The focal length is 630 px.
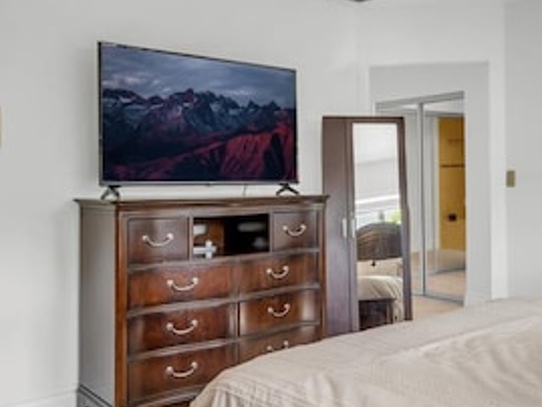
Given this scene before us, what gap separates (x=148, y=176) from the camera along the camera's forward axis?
3.52m

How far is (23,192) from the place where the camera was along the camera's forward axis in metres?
3.33

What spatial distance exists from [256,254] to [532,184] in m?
2.14

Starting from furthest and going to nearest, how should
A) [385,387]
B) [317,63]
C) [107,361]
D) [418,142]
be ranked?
[418,142] → [317,63] → [107,361] → [385,387]

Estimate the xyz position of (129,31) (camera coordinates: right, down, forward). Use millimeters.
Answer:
(-778, -973, 3599)

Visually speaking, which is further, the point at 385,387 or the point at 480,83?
the point at 480,83

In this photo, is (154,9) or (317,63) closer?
(154,9)

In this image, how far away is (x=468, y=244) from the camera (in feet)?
17.4

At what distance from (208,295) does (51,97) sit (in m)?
1.31

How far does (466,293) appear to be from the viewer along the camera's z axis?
5.43 m

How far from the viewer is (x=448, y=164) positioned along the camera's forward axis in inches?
237

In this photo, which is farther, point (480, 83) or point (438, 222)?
point (438, 222)

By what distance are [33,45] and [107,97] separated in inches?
17.5

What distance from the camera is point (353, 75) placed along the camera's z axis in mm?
4574

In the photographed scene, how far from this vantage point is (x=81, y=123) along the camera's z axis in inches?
137

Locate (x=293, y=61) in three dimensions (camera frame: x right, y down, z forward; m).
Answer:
(0.16, -0.97, 4.26)

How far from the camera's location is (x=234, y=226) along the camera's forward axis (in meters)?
3.61

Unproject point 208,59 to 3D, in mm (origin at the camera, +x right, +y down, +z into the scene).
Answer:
(-350, -840, 3680)

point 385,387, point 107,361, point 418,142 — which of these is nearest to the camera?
point 385,387

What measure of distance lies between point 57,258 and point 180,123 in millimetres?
955

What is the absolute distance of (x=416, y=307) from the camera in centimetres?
570

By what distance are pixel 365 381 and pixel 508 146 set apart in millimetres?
3339

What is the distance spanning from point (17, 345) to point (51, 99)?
1246mm
